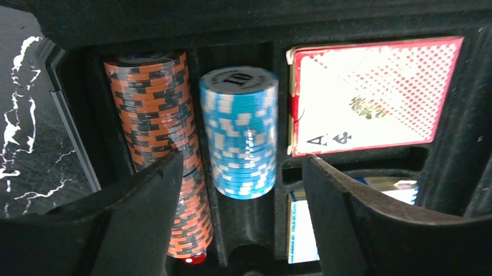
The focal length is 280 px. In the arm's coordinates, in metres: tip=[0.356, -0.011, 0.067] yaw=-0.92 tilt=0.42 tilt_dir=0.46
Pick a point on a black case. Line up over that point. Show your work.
Black case: at (234, 15)
Where the gripper would land: (240, 159)
Error right in the picture ≈ -0.004 m
Error up in the picture ≈ 0.074 m
Picture right, in the arm's axes = (cos(yaw), sin(yaw)) = (cos(-0.92), sin(-0.92)) = (0.606, -0.796)
Picture up, in the arm's axes = (-sin(yaw), cos(yaw)) = (0.796, 0.606)
Move = error right × picture right + error up × picture up = -0.004 × (0.606, -0.796) + 0.074 × (0.796, 0.606) = (0.056, 0.048) m
Target = tip + move = (0.356, -0.011) + (0.056, 0.048) = (0.412, 0.037) m
Length of the move = √(0.056² + 0.048²) = 0.074 m
Already lined up (within 0.02 m)? 0.074 ≥ 0.02, so no
